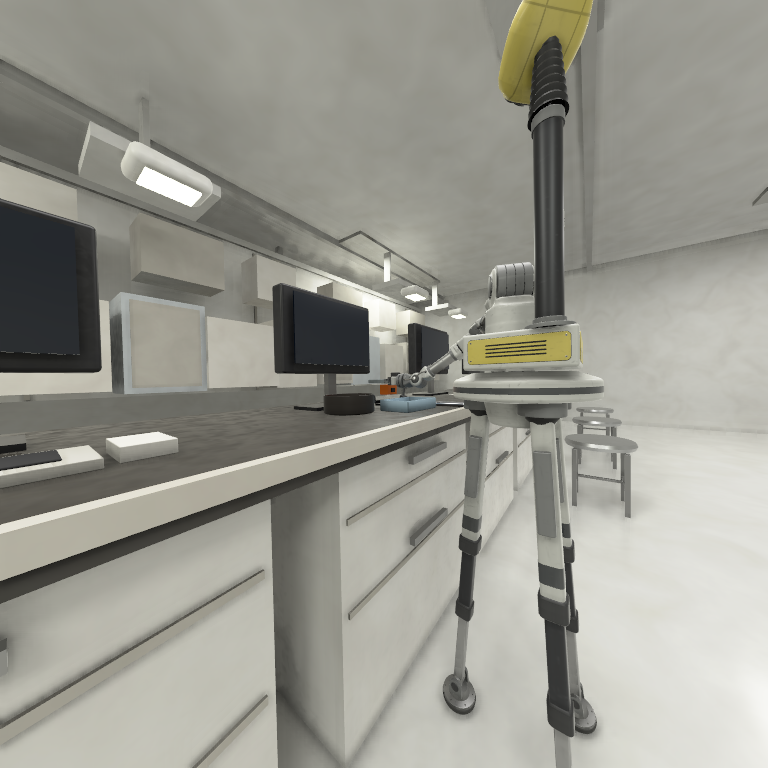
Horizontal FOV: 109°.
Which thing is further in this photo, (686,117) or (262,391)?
(262,391)

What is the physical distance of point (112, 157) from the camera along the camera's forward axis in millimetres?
1739

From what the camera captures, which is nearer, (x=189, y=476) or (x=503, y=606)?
(x=189, y=476)

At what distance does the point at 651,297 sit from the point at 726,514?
4.727 metres

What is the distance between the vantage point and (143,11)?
5.312 ft

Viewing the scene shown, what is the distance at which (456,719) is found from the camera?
78.5cm

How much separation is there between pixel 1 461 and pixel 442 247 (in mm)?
5110

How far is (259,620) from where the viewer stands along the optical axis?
51.1 cm

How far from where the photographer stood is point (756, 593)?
3.971ft

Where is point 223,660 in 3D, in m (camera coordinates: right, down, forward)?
(-0.270, 0.465, 0.460)

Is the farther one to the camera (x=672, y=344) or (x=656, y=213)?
(x=672, y=344)

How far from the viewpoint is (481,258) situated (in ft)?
16.685

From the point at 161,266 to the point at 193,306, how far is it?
1.383 ft

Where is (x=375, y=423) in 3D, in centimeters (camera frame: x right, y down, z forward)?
(-2.5, 11.6, 80.5)

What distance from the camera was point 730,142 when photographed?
2624mm

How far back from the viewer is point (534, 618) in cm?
110.7

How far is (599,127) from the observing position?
95.97 inches

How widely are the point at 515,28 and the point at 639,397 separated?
21.485 ft

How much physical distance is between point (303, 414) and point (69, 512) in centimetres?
78.2

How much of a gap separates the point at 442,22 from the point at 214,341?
2.971 metres

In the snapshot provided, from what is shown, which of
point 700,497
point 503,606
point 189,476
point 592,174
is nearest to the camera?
point 189,476

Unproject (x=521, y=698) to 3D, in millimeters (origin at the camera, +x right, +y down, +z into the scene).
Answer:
(419, 957, 833)

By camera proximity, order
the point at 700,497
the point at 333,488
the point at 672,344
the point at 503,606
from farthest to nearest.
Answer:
the point at 672,344
the point at 700,497
the point at 503,606
the point at 333,488
